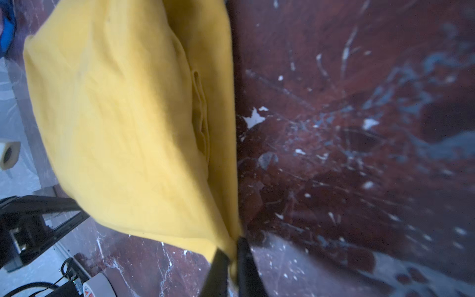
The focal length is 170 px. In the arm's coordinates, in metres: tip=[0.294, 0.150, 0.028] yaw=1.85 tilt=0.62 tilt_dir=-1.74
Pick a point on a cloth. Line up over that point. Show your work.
Cloth: at (129, 64)
Going straight down, the gripper lands at: (246, 224)
Gap right in the picture ≈ -0.041 m
Gap up in the picture ≈ 0.089 m
Picture right, in the arm's axes = (cos(yaw), sin(yaw)) = (cos(1.85), sin(1.85)) = (-0.276, 0.961)
Picture up, in the arm's axes = (-sin(yaw), cos(yaw)) = (-0.961, -0.276)
Move = gap right × picture right + gap up × picture up = -0.041 × (-0.276, 0.961) + 0.089 × (-0.961, -0.276) = (-0.074, -0.064) m
Goal = tip + move = (0.294, 0.150) + (-0.074, -0.064) = (0.220, 0.086) m
Distance to move = √((-0.074)² + (-0.064)²) = 0.098 m
Lined up already (within 0.02 m)? 0.098 ≥ 0.02, so no
